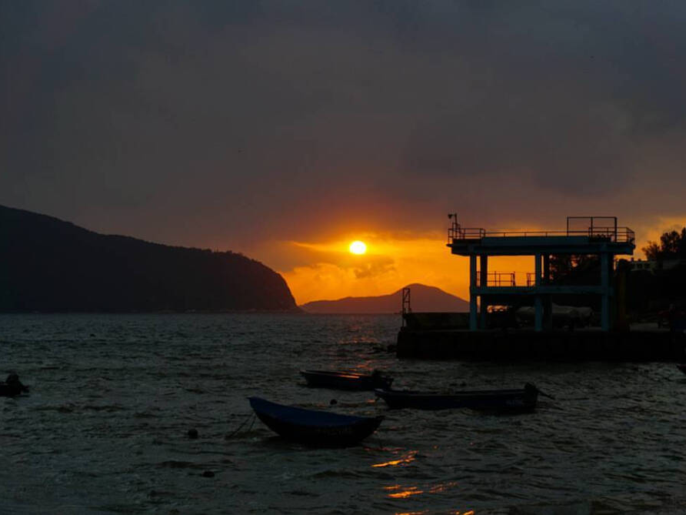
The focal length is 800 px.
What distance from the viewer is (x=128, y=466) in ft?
79.3

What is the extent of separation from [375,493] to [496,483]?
135 inches

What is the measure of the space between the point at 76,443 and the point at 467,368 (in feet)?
117

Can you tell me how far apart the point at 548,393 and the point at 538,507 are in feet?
78.7

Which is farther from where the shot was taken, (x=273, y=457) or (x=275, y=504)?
(x=273, y=457)

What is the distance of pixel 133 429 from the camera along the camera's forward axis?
103 ft

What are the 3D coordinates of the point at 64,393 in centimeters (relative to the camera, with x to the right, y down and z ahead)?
(-1560, 762, 4515)

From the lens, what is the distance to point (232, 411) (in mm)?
36258

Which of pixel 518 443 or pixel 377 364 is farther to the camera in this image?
pixel 377 364

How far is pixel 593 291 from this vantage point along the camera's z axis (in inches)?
2547

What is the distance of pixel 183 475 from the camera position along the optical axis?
74.8 ft

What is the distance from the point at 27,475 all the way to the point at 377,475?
10039mm

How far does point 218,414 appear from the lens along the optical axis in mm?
35299

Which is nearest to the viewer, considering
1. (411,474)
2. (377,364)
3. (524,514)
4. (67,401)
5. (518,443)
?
(524,514)

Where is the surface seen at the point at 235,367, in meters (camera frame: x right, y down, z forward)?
(-8.78, 9.01, 65.81)

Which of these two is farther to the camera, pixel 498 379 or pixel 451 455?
pixel 498 379

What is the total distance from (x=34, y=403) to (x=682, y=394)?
33.1 m

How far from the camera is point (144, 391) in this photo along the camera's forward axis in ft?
153

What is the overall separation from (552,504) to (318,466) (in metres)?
7.13

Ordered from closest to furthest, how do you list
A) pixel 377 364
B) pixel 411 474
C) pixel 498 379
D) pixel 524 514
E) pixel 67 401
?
pixel 524 514, pixel 411 474, pixel 67 401, pixel 498 379, pixel 377 364

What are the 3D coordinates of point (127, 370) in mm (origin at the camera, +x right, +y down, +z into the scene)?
(-16969, 8904, 63400)

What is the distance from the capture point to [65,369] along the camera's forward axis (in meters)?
63.9

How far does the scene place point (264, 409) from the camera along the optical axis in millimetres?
27290
